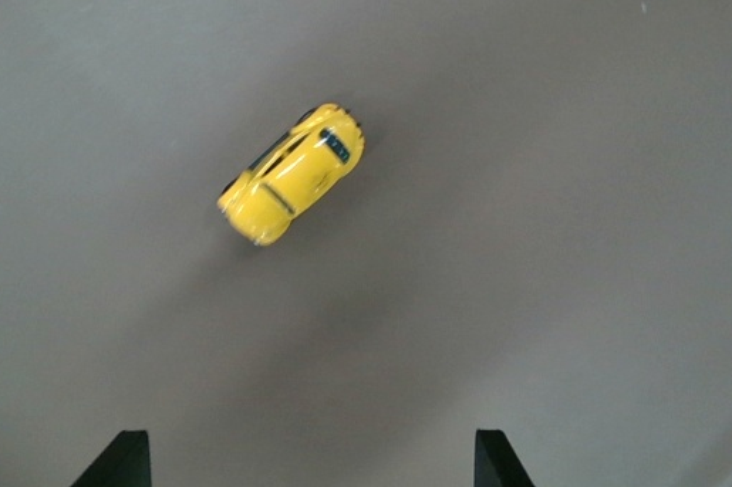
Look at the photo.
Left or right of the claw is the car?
left
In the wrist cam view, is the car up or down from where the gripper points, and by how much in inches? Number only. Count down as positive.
-3.2
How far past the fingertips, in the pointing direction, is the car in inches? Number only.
7.4
